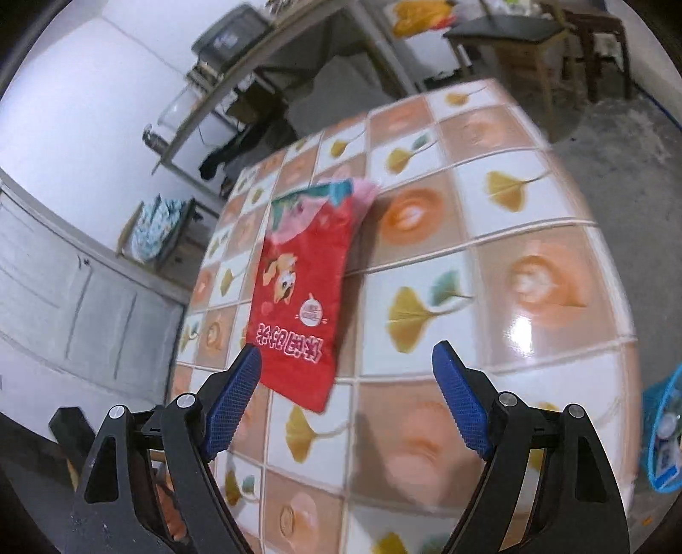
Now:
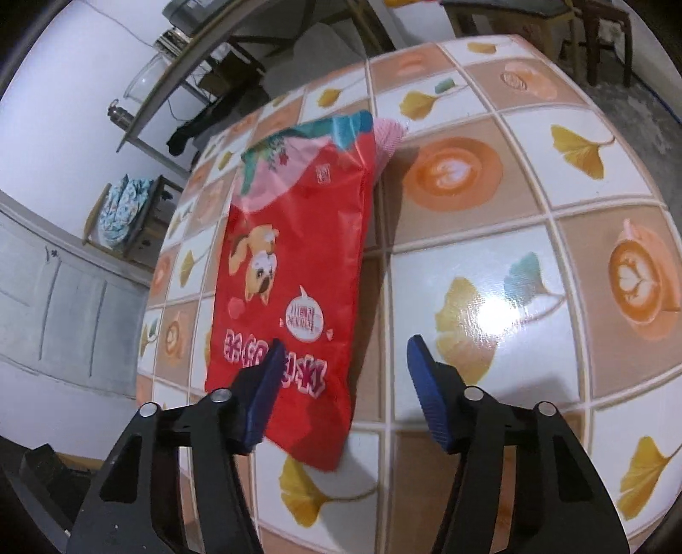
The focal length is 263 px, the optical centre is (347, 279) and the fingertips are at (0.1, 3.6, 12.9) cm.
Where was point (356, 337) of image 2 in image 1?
[341, 323]
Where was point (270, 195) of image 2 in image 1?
[291, 233]
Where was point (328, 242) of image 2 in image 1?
[326, 265]
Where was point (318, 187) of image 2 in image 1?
[321, 230]
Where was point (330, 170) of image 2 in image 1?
[328, 220]
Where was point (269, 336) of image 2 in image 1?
[288, 327]
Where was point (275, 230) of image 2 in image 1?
[295, 256]
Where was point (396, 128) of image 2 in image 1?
[374, 187]
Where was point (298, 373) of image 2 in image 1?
[305, 348]
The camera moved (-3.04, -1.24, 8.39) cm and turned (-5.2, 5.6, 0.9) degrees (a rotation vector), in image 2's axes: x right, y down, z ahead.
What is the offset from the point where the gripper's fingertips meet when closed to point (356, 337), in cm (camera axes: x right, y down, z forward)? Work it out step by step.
Match in image 1: (341, 323)
Lens distortion: small
With the camera's turn undone = (341, 323) rotated by (5.2, -5.6, -0.9) degrees = (316, 299)
Disparity in x = 316 - 356 = -40 px
Pixels from centre = 316 - 347 = -31 px
Depth = (focal length * move right - pixels from centre * move ahead) / disparity = (263 * (-3.04) - (-31) * 8.39) / (-40) = (-799.52 - (-260.09)) / (-40) = -539.43 / (-40) = 13.5 cm
Right of the camera = (x - centre x) * depth / focal length = (356 - 347) * 13.5 / 263 = 0.5 cm
Down from the camera = (y - centre y) * depth / focal length = (337 - 279) * 13.5 / 263 = 3.0 cm
Offset = (right, down, depth) - fingertips = (0.5, 3.0, 13.5) - (0.1, 3.6, 12.9) = (0.4, -0.6, 0.6) cm
Is that point where the fingertips would close? maybe
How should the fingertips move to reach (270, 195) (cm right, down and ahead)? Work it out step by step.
Match in image 1: (291, 233)
Lens distortion: too large to triangulate
Estimated depth ~ 16.4 cm
Right of the camera ~ -5.2 cm
Down from the camera ~ -5.6 cm
Offset = (right, down, depth) - fingertips = (-5.2, -5.6, 16.4) - (0.1, 3.6, 12.9) = (-5.3, -9.2, 3.5) cm
Is that point where the fingertips would close? no
